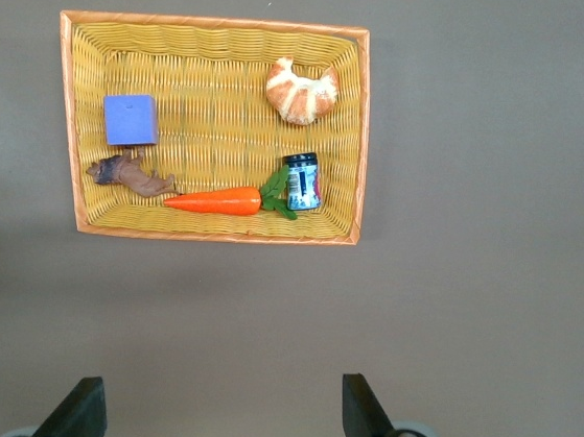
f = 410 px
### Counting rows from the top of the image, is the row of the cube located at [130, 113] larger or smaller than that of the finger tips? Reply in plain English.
The row number is smaller for the cube located at [130, 113].

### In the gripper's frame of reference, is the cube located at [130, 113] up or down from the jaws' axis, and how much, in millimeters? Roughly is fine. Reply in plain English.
For the arm to point straight at the cube located at [130, 113], its up/down shift in the gripper's frame is 175 mm up.

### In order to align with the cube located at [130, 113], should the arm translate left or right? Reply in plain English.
Left.

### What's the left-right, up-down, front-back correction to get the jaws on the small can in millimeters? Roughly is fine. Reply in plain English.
About 88 mm to the right, 101 mm up and 411 mm forward.

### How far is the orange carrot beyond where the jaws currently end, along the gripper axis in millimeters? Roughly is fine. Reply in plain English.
Roughly 426 mm ahead of the tips.

